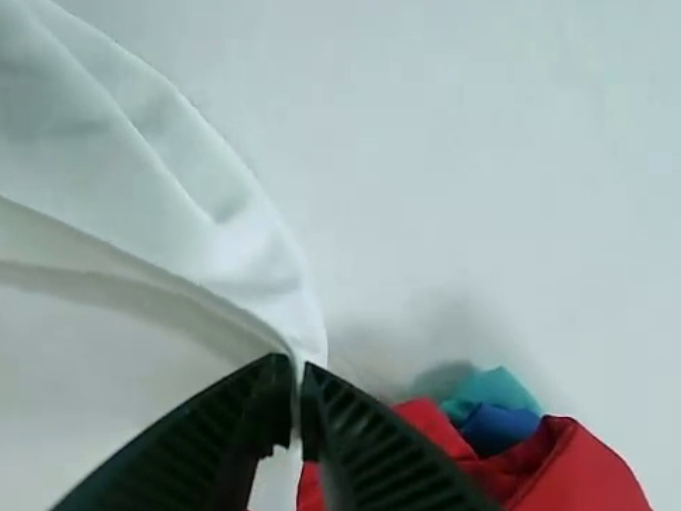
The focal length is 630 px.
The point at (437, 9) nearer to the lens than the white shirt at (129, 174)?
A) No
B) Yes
A) No
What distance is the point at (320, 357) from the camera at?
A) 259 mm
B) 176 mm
A) 259 mm
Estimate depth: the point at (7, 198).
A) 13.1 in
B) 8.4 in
B) 8.4 in
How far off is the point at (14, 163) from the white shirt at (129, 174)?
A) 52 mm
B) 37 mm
B) 37 mm
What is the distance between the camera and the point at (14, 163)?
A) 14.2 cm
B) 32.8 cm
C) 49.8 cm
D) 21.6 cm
D) 21.6 cm
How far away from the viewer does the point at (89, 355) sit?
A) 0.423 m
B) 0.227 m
B) 0.227 m
